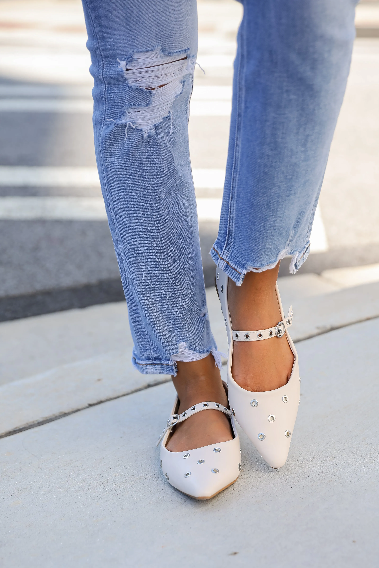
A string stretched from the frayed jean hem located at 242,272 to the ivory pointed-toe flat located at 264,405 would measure 5.9 in.
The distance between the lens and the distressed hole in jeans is 30.9 in.
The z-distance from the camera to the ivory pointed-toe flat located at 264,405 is 31.1 in.
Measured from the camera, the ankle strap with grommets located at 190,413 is 33.1 in away.
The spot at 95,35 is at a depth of 30.2 in.
